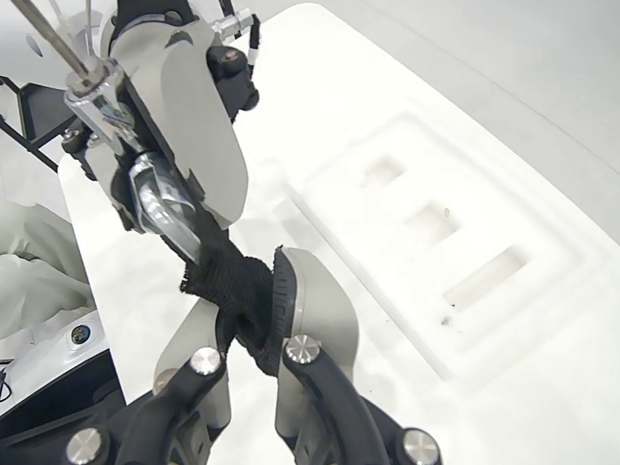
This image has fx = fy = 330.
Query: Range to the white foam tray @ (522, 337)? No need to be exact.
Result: 33 cm.
